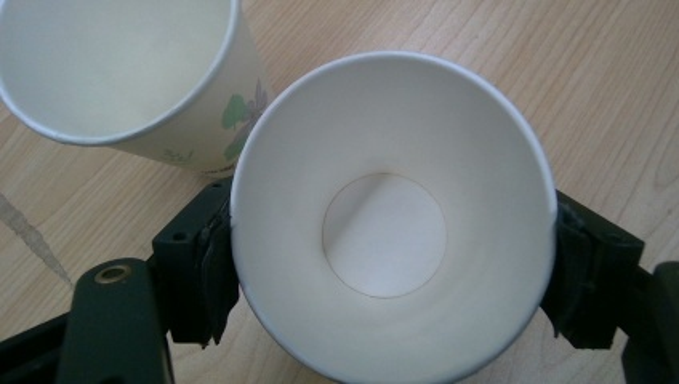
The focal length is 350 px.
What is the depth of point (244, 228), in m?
0.084
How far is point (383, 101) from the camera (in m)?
0.096
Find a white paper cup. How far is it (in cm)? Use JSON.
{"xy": [394, 196], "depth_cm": 14.1}
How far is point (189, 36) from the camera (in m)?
0.144
